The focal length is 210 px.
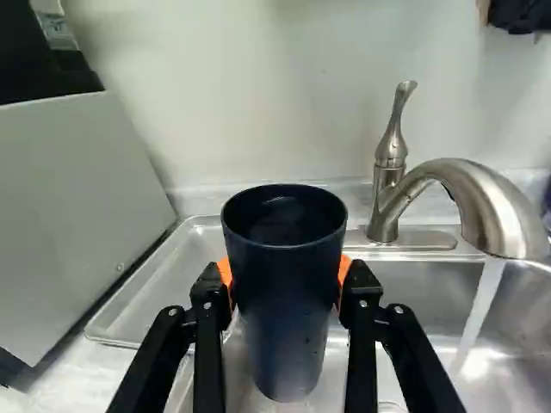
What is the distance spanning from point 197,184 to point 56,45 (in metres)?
0.328

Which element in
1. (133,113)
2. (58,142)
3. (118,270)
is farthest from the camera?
(133,113)

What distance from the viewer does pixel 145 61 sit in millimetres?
399

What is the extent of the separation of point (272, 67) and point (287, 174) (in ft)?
0.678

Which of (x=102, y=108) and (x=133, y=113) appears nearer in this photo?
(x=102, y=108)

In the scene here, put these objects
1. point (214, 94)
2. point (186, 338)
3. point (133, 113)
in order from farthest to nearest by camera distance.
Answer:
point (133, 113), point (214, 94), point (186, 338)

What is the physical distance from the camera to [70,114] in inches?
11.79

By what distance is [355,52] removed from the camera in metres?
0.343

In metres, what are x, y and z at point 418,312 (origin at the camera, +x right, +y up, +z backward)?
(0.266, -0.193, -0.402)

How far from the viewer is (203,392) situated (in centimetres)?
8.2

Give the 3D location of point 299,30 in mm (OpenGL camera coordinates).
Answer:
(26, 309, -340)

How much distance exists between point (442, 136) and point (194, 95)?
0.496 meters

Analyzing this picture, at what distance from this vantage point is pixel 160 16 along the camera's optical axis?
1.173 feet

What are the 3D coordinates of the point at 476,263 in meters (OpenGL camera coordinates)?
(0.324, -0.082, -0.341)

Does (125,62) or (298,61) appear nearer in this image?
(298,61)

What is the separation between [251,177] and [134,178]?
238mm

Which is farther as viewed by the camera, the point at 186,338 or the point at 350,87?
the point at 350,87

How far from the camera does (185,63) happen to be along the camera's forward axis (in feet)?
1.285

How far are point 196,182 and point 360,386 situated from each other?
539 mm

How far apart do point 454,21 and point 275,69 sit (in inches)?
11.30

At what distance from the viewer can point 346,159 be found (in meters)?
0.440

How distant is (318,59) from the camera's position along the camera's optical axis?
357 mm

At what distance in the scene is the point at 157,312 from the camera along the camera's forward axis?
0.333 m
